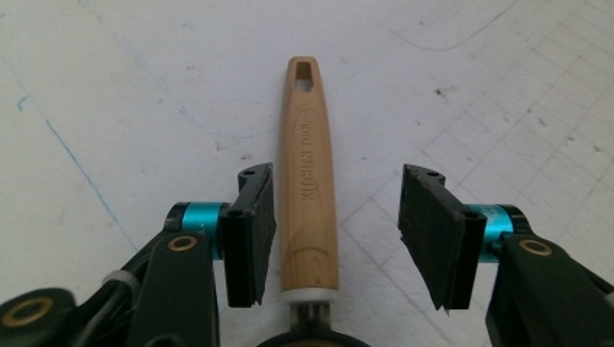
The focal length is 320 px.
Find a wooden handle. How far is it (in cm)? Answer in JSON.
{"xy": [307, 214], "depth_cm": 12.0}
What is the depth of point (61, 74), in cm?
16.6
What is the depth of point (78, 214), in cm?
13.4
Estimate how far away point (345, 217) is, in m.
0.142
